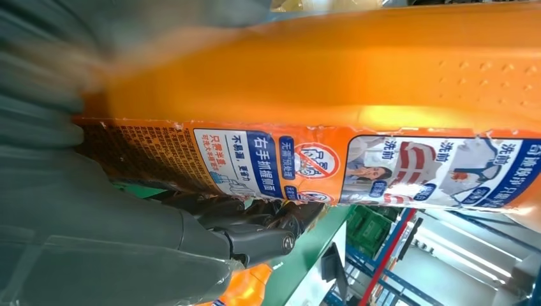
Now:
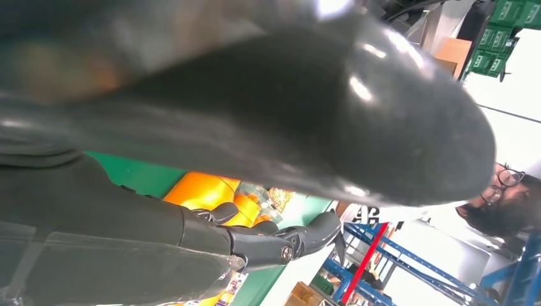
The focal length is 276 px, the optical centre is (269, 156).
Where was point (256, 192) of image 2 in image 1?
hidden
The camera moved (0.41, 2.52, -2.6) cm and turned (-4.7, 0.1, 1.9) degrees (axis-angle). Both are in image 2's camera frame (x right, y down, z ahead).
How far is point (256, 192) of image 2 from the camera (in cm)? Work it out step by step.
In image 1: hidden, so can't triangulate
Depth by eye ≈ 46.5 cm
